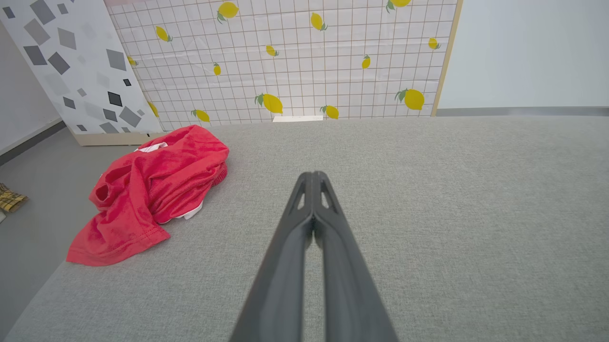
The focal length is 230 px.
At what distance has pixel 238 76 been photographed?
3.057 ft

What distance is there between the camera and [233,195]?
0.32m

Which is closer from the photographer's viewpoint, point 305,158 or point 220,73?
point 305,158

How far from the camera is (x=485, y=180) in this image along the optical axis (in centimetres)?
29.9

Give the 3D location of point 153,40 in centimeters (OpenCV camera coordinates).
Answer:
(-57.5, -46.8, 86.9)

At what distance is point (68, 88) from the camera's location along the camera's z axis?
1.02 m

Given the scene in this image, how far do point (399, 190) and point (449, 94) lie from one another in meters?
0.96

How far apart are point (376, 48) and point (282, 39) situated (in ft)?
1.11

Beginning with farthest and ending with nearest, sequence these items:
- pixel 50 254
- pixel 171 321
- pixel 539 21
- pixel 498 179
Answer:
pixel 539 21, pixel 50 254, pixel 498 179, pixel 171 321

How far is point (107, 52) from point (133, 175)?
98.5 centimetres

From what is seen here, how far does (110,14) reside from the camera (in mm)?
824

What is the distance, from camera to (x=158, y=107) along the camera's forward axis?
1.04 meters

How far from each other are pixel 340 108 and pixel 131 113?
3.195ft

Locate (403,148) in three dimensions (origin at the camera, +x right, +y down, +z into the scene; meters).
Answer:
(0.161, -0.022, 0.374)

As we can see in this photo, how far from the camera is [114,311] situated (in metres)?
0.22

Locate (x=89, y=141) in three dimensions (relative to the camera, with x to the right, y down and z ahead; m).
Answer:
(-1.155, -0.109, 1.210)

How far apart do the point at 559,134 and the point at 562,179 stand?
0.509 feet

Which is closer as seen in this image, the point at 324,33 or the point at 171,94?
the point at 324,33

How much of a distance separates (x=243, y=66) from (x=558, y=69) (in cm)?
131.8

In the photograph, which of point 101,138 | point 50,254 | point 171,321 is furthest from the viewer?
point 101,138

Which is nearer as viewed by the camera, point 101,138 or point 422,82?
point 422,82

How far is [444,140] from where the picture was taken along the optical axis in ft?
1.27

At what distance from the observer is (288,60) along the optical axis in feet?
2.89
